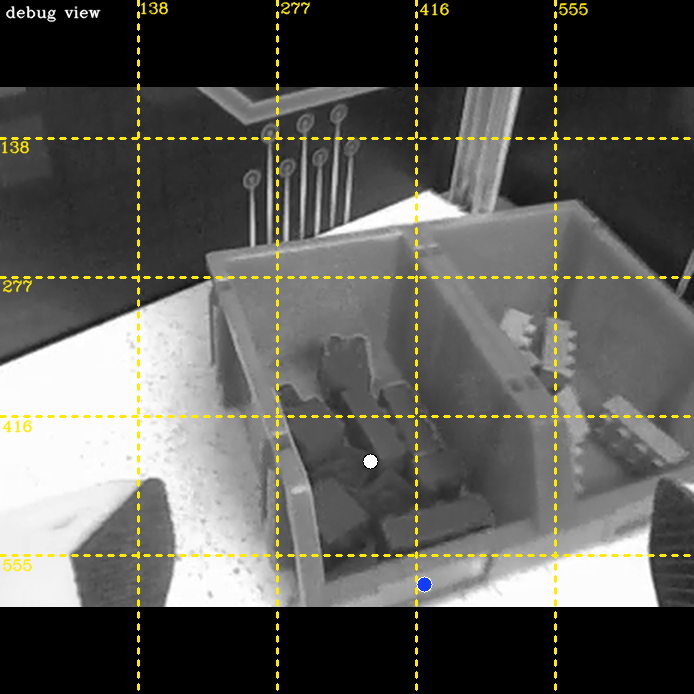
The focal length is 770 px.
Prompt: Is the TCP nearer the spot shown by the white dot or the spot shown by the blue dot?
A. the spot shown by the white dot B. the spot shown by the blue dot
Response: B.

